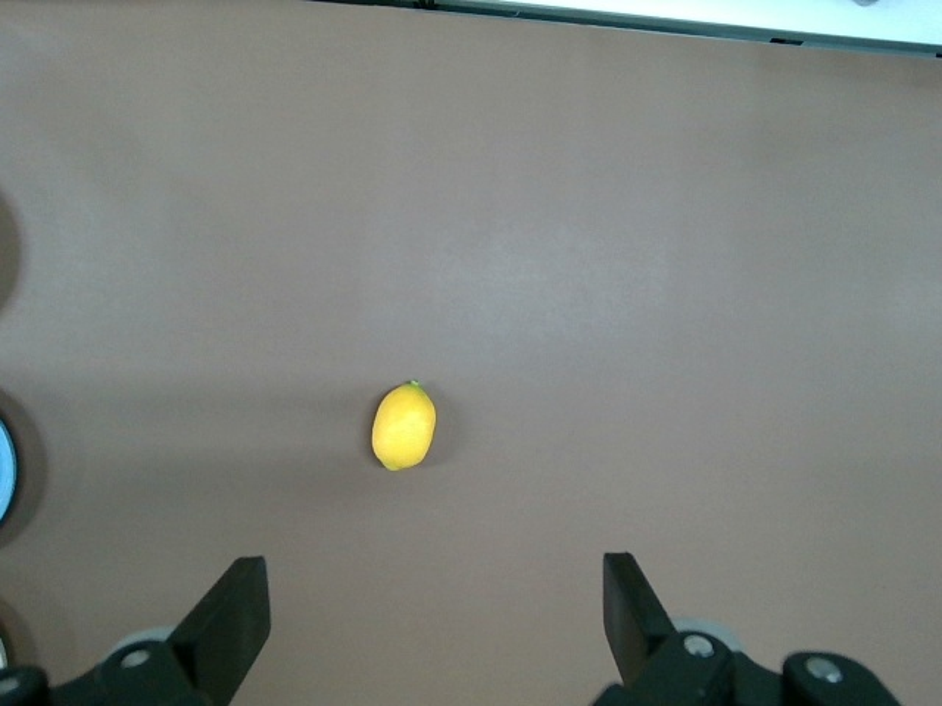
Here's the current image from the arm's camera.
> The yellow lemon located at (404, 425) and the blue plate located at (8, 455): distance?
16 inches
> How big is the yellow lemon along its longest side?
3 inches
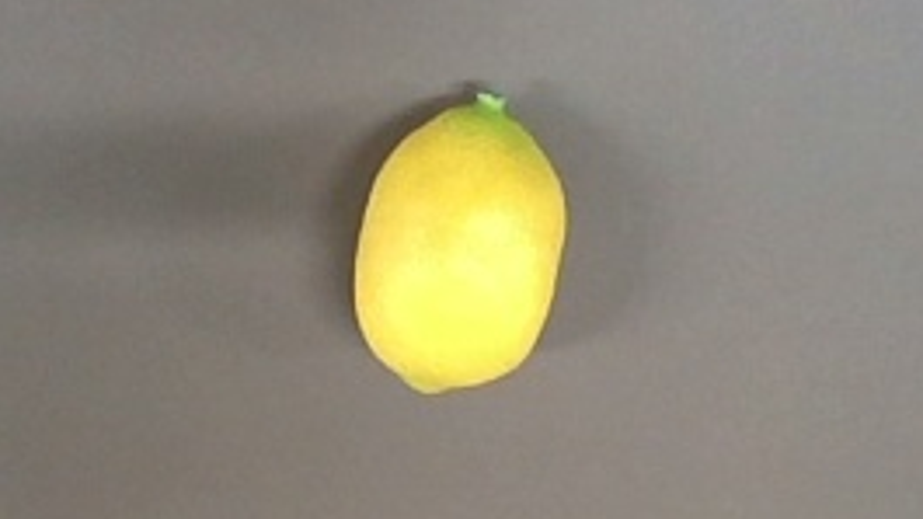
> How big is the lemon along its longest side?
4 inches
